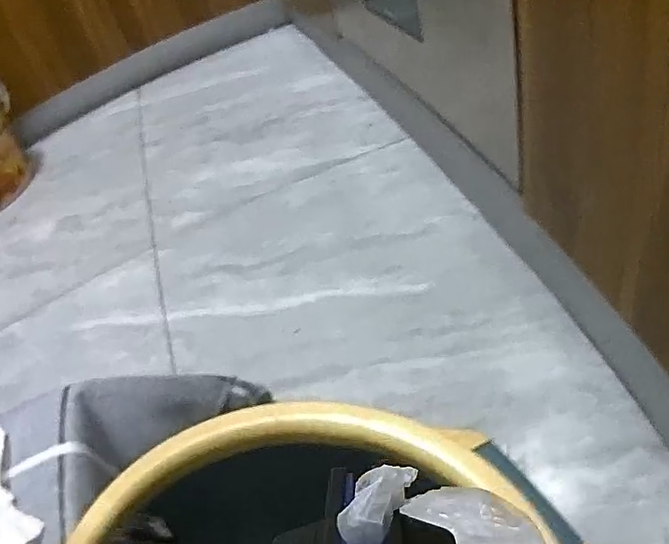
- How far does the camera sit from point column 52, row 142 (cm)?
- 129.9 cm
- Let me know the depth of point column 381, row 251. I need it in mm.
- 703 mm
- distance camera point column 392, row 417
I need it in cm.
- 24.4 cm
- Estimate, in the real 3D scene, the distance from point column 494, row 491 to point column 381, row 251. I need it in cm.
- 50.9 cm
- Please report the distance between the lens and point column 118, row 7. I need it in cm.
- 119.6 cm
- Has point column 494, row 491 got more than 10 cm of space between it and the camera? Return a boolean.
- true
